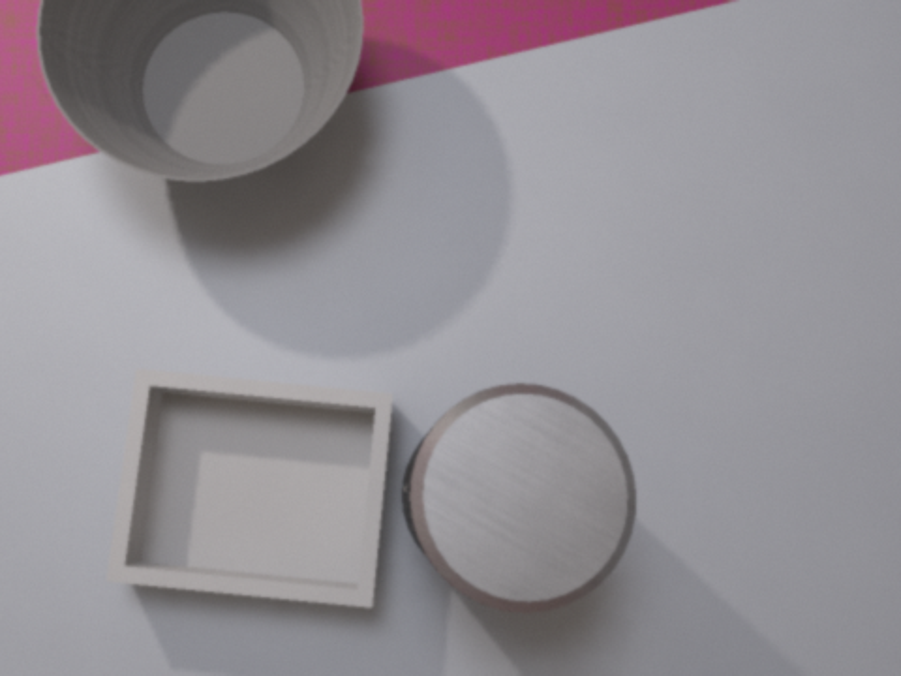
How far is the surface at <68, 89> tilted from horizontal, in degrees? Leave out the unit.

68

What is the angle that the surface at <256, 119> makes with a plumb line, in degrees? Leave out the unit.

90

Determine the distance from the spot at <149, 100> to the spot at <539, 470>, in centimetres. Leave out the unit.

25.2

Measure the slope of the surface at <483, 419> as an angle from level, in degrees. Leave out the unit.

0

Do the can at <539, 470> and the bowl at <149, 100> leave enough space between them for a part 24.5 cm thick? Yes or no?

no

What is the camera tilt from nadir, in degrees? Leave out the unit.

10

